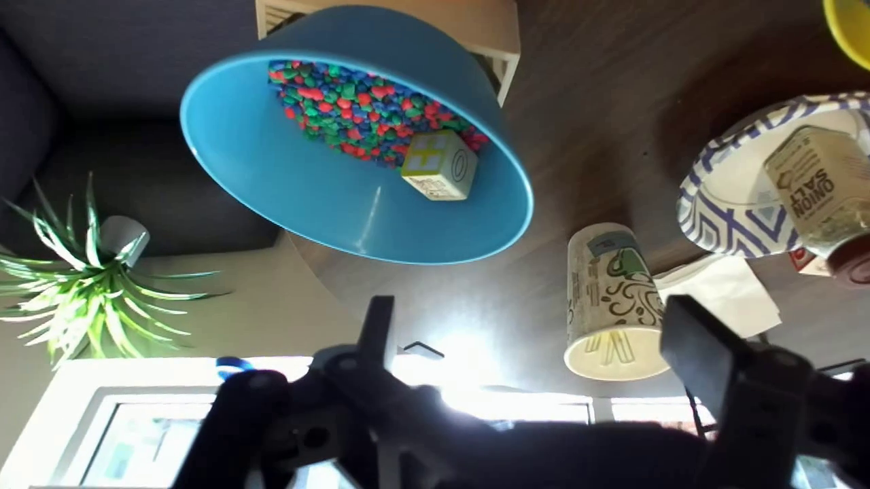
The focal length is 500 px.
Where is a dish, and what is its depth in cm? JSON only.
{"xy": [724, 210], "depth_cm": 39.8}
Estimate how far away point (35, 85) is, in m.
1.063
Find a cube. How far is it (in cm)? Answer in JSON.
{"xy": [438, 167], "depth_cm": 27.2}
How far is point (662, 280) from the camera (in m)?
0.487
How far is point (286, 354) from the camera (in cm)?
117.9
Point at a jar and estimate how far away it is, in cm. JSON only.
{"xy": [822, 183], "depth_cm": 31.9}
